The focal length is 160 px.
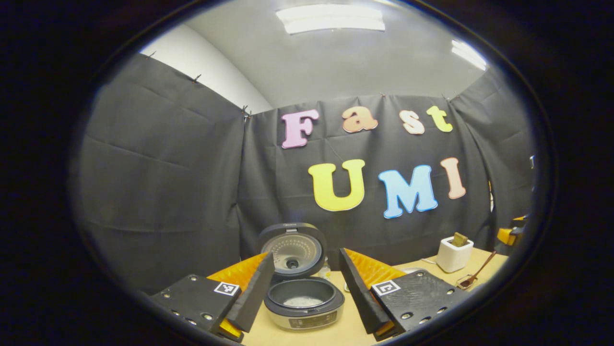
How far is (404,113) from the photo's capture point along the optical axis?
3.040ft

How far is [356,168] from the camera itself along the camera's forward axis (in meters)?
0.89

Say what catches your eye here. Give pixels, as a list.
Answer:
- rice cooker (304,300)

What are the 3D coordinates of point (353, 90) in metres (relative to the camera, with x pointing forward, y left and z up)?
(2.372, -0.859, 1.792)

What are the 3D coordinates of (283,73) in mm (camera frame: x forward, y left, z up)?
(2047, 410, 1951)

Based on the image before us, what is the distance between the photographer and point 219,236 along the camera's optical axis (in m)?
0.78

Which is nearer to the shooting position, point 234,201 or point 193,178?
point 193,178

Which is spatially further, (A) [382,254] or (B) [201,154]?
(B) [201,154]

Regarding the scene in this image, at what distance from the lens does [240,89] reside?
1.89 m

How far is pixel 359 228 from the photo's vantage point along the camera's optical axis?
2.650 feet

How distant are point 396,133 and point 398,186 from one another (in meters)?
0.42

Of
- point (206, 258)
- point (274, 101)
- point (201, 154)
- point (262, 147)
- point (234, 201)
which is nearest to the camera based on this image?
point (206, 258)

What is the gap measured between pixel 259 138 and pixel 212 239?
91.9 cm

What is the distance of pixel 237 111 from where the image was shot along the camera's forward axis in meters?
1.22

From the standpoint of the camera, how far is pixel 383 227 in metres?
0.77

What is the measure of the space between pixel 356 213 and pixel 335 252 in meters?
0.30

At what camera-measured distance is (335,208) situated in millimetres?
853

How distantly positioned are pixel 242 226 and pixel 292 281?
2.289 ft
